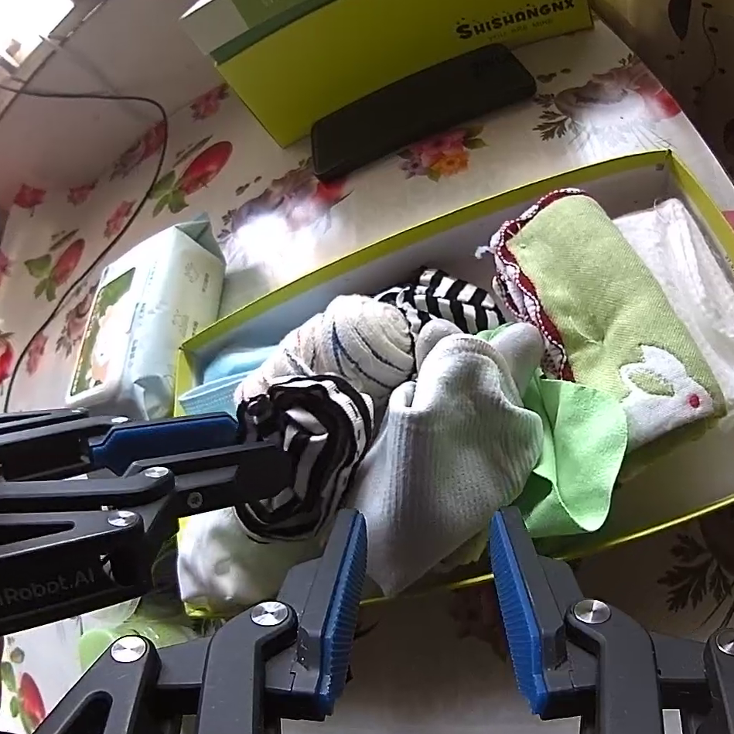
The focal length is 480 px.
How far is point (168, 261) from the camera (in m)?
0.249
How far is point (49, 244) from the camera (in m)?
0.473
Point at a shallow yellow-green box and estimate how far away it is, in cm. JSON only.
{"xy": [452, 14], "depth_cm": 25.6}
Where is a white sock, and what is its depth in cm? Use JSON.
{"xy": [456, 447], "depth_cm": 14.6}
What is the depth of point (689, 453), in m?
0.168
